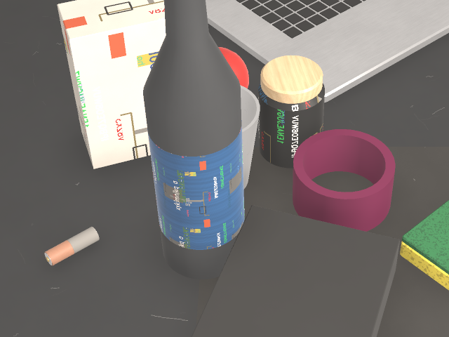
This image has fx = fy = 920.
<question>which one is more distant the box seen at (x=112, y=71) or the point at (x=325, y=77)</question>
<answer>point at (x=325, y=77)</answer>
<question>How far into the scene is the battery seen at (x=71, y=246), counting from the camera in centimetres? Digits only.</question>
<answer>83.3</answer>
<question>I'd like to know the distance between the battery seen at (x=71, y=246) and the box seen at (x=112, y=71). Report lengths in centimetres. Digits only.</question>
<answer>16.4</answer>
<question>What's the distance from my viewpoint to the jar seen at (x=289, y=107) in centimetres? Digits only.</question>
<answer>85.3</answer>
<question>what depth is the point at (x=274, y=326) at
Report lengths in centimetres. Digits only.</question>
<answer>72.3</answer>
